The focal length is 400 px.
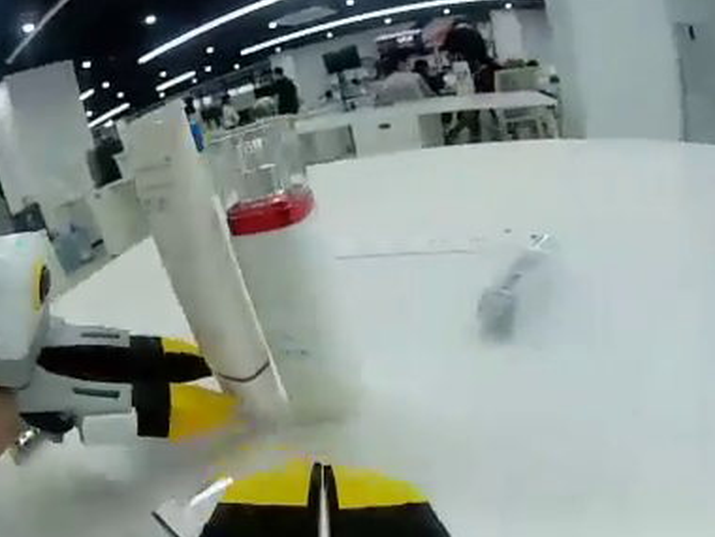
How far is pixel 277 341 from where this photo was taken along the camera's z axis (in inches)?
7.87

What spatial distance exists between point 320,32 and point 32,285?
5.95m

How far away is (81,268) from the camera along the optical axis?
3.44 m

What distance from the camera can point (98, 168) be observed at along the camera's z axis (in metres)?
3.14

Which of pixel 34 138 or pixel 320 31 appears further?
pixel 320 31

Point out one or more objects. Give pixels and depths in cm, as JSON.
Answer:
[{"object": "tube", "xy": [194, 253], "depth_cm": 18.8}]

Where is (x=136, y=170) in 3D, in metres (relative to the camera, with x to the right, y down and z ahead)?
(-0.114, -0.053, 0.181)

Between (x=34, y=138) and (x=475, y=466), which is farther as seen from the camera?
(x=34, y=138)

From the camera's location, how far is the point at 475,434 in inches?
7.74

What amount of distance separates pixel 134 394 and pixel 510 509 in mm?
199

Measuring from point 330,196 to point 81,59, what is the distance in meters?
5.57

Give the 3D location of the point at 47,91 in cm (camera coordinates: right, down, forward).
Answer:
(-370.8, -227.2, 342.6)

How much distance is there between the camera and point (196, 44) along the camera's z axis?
190.05 inches

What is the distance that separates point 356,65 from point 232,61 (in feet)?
5.87

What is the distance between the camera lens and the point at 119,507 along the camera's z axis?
0.17 meters

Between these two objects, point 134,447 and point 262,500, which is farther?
point 134,447

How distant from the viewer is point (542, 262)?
291 mm

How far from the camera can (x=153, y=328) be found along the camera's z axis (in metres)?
0.38
